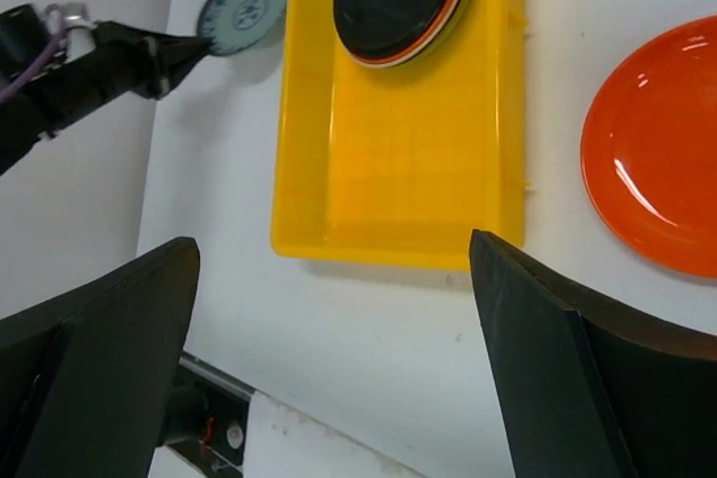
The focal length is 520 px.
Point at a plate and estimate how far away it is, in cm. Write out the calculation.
Pixel: (677, 125)
Edges: (674, 29), (674, 269)
Apparent size = 269 - 29 = 240 px
True size ~ 14.3 cm
Depth = focal length * true size / apparent size = 520 * 14.3 / 240 = 31.0 cm
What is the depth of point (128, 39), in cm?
57.1
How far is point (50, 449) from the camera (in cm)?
7.6
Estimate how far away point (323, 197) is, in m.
0.527
